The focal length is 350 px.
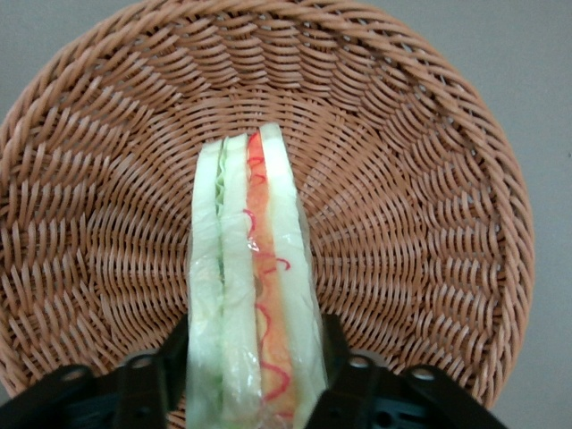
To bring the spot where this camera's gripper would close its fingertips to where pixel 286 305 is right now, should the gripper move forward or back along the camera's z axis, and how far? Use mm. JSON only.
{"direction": "back", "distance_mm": 35}

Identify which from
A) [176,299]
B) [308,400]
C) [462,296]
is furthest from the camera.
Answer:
[176,299]

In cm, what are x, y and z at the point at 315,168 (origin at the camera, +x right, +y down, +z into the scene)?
(1.6, -3.1, 21.1)

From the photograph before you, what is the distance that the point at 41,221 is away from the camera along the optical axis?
198mm

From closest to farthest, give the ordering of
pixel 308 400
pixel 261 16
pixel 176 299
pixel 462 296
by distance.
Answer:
pixel 308 400, pixel 261 16, pixel 462 296, pixel 176 299

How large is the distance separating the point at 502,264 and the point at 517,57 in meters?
0.137

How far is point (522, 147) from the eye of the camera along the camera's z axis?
0.742 ft

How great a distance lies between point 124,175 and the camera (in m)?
0.216

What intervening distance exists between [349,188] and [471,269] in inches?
3.28

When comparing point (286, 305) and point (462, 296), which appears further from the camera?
point (462, 296)

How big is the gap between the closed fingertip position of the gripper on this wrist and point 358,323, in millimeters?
85

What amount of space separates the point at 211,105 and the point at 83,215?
4.18 inches

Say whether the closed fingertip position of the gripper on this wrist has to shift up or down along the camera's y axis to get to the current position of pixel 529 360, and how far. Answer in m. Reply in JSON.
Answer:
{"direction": "down", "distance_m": 0.047}

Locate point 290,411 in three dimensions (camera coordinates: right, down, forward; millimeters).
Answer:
(1, 64, 115)

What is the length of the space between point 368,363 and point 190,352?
62 mm

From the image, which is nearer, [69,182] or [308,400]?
[308,400]

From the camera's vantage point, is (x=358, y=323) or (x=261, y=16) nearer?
(x=261, y=16)

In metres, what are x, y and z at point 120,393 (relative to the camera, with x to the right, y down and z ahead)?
(-0.048, 0.050, 0.099)

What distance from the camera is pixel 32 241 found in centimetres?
19.5

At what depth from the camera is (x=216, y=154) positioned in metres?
0.172

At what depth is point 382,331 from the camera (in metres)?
0.225

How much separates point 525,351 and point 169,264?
252 mm

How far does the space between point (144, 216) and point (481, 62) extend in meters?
0.236

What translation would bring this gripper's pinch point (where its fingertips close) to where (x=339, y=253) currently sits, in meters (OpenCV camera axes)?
(0.044, -0.031, 0.055)

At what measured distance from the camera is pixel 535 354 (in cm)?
24.3

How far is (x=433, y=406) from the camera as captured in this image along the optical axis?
9.3 cm

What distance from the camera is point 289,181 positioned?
0.156 metres
